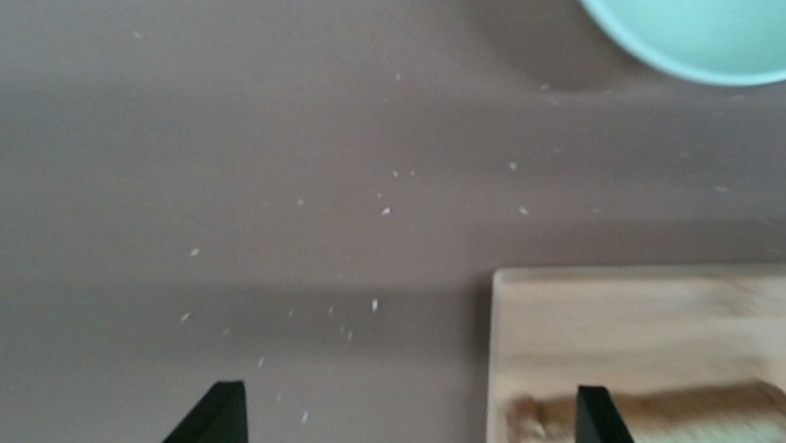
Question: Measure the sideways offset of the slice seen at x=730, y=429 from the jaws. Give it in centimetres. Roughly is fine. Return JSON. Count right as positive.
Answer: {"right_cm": 12}

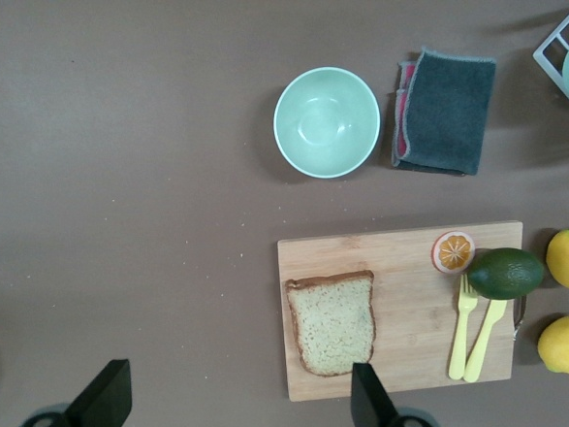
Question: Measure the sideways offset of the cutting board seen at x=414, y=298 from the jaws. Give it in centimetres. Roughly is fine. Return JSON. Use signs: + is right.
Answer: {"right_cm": 21}

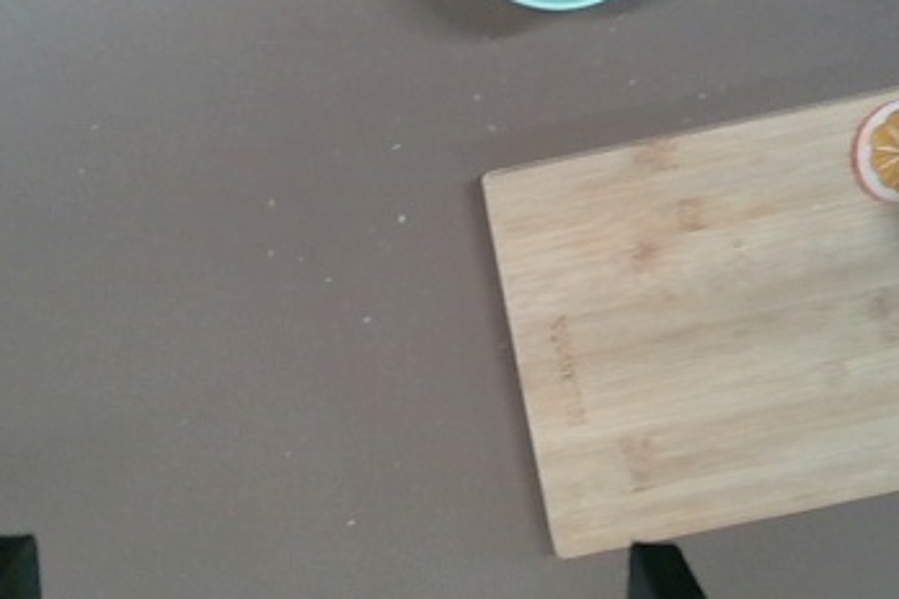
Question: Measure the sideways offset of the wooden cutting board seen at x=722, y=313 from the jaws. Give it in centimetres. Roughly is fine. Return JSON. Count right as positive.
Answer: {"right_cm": 19}

